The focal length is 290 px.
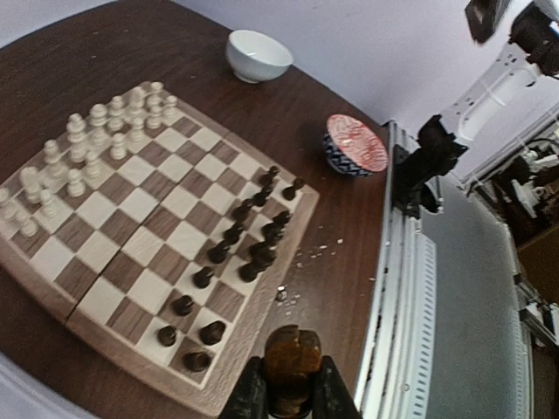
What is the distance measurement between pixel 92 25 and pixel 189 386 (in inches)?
23.46

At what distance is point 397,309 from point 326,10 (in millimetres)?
613

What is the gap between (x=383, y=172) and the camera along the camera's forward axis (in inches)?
21.31

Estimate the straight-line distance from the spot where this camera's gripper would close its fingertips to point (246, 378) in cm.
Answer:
2.2

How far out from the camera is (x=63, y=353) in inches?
6.98

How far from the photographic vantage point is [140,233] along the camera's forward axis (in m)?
0.242

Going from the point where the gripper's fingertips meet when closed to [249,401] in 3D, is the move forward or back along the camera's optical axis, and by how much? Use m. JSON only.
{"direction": "back", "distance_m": 0.028}

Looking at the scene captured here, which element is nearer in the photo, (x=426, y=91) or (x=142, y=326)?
(x=142, y=326)

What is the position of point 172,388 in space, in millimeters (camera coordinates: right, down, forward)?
(-89, 132, 190)

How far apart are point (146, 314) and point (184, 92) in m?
0.329

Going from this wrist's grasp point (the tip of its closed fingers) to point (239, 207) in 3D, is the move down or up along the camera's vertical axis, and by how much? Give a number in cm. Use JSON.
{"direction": "up", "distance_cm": 6.4}

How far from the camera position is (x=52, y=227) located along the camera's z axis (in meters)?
0.201

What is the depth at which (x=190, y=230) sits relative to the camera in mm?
269

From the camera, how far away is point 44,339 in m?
0.174

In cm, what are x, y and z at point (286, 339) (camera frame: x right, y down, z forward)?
(0.0, 3.3, 7.6)

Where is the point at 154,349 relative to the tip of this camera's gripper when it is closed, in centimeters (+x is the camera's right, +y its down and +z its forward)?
(-10.6, 5.0, 10.7)

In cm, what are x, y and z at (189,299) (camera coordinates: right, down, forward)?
(-7.5, 6.2, 21.0)

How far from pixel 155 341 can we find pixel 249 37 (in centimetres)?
50.1

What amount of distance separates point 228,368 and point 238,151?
9.64 inches

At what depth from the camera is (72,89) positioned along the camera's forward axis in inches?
11.89

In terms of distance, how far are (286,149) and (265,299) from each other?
0.800 feet

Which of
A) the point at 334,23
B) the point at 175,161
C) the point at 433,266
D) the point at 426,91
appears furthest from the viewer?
the point at 426,91

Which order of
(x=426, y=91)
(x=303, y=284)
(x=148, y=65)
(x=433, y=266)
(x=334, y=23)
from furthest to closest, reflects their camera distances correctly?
(x=426, y=91), (x=334, y=23), (x=433, y=266), (x=148, y=65), (x=303, y=284)

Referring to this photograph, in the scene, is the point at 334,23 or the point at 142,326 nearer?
the point at 142,326

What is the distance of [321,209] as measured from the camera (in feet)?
1.330

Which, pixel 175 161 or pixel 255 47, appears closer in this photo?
pixel 175 161

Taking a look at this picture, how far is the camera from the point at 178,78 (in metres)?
0.410
